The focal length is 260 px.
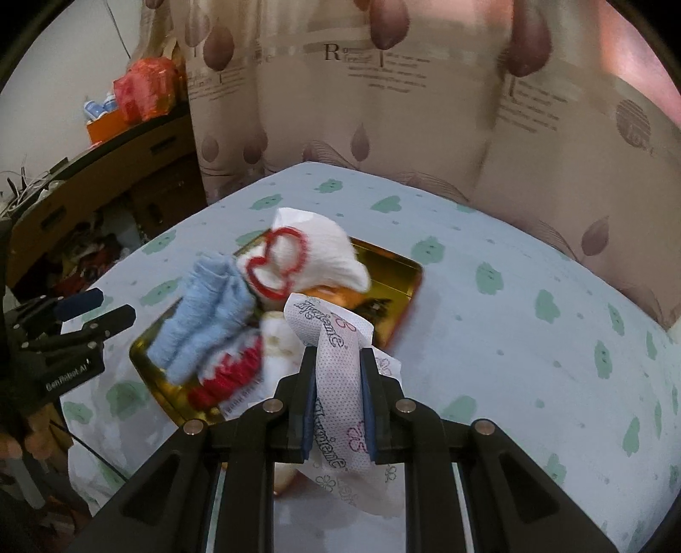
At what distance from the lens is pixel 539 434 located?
0.159m

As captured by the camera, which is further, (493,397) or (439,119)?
(439,119)

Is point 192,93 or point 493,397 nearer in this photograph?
point 493,397

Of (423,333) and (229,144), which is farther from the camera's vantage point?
(229,144)

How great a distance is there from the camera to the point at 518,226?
0.381 meters

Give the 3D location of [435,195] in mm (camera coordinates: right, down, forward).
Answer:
(182, -176, 447)

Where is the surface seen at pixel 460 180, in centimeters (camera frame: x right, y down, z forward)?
(22.0, -19.7, 40.7)

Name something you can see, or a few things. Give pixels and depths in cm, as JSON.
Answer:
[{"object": "blue fuzzy cloth", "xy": [204, 315], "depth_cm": 17.8}, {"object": "white red-trimmed sock", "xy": [315, 251], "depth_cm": 16.9}, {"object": "white printed tissue pack", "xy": [336, 362], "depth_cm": 10.2}, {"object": "gold tray", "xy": [409, 272], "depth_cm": 25.0}]

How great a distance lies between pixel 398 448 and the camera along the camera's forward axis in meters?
0.064

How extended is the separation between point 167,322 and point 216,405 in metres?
0.077

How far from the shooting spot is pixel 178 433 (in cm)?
6.0

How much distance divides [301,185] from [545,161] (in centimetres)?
44.0

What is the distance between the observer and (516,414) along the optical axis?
17.8 cm

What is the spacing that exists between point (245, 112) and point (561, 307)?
82.3cm

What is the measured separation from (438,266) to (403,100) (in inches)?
12.11

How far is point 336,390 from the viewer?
95 mm

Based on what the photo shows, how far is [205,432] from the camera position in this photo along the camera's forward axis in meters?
0.064

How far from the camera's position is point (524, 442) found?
0.157m
